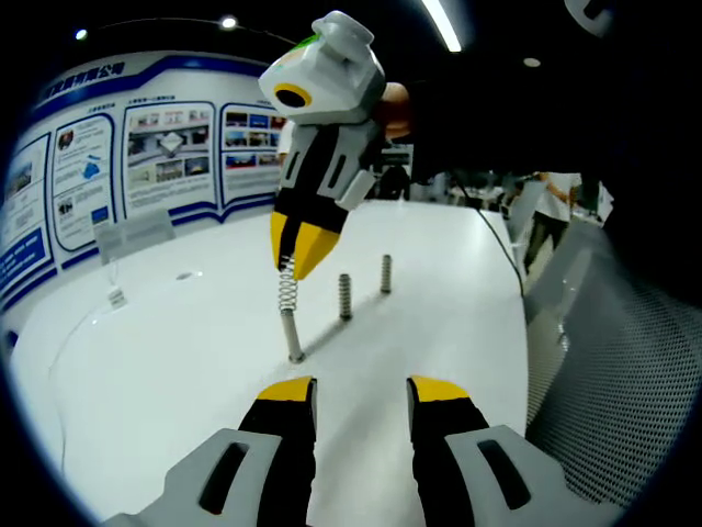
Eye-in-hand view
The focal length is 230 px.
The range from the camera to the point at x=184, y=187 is 156.2 cm.
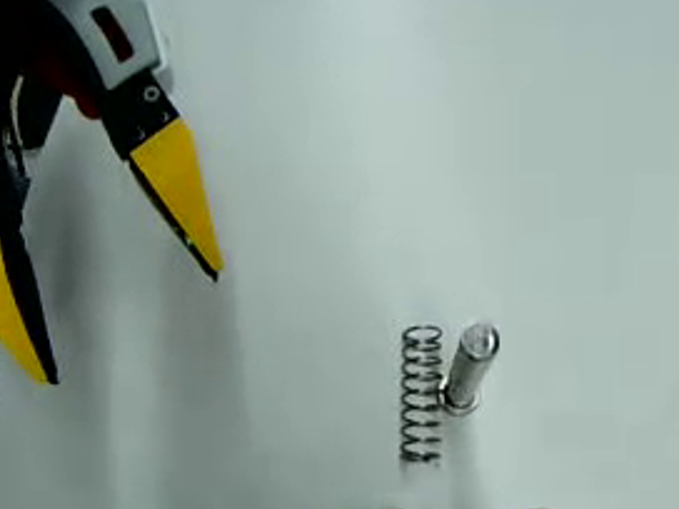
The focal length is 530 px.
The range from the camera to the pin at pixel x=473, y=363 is 14.6 cm.
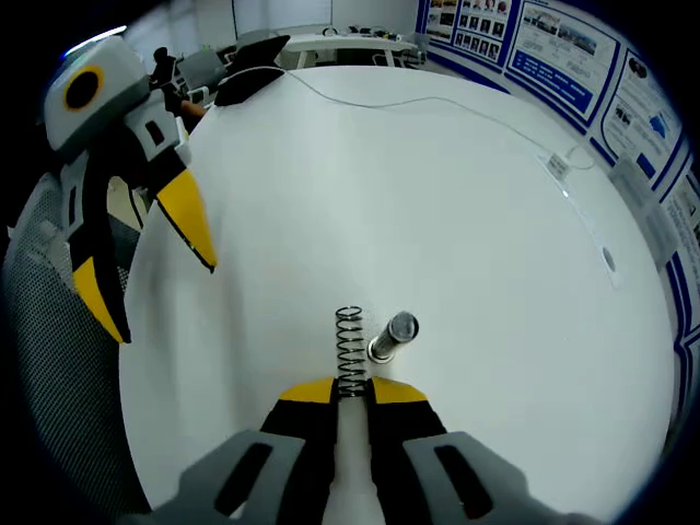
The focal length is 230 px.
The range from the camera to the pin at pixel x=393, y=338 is 7.8 cm.
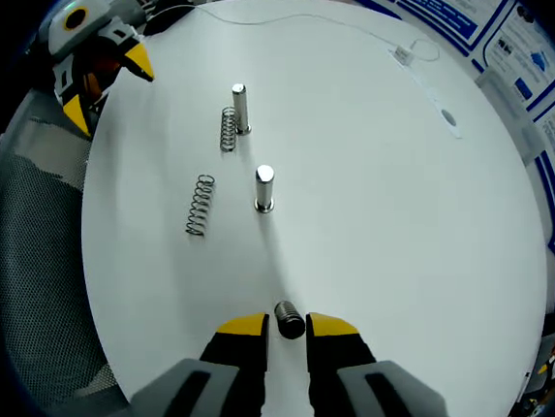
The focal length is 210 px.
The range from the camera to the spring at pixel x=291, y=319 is 11.3 cm.
